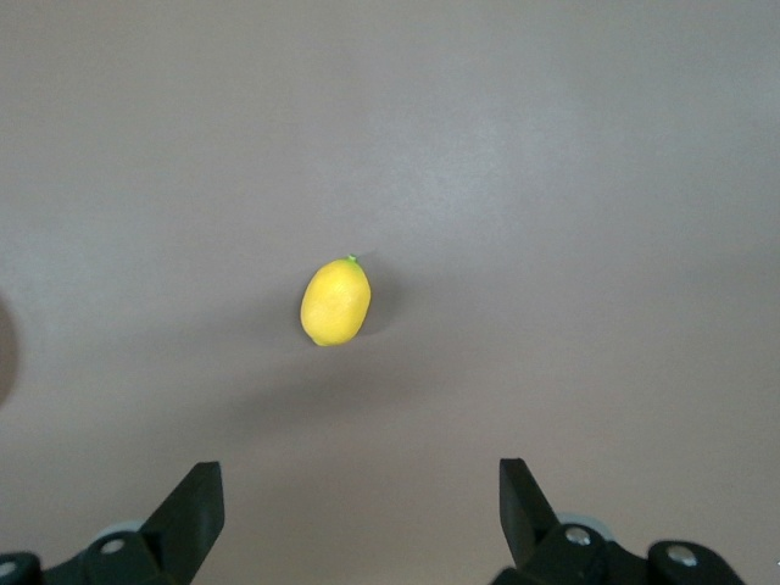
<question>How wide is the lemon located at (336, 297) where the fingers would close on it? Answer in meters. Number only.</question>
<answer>0.072</answer>
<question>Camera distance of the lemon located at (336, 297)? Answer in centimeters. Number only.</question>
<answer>43.7</answer>
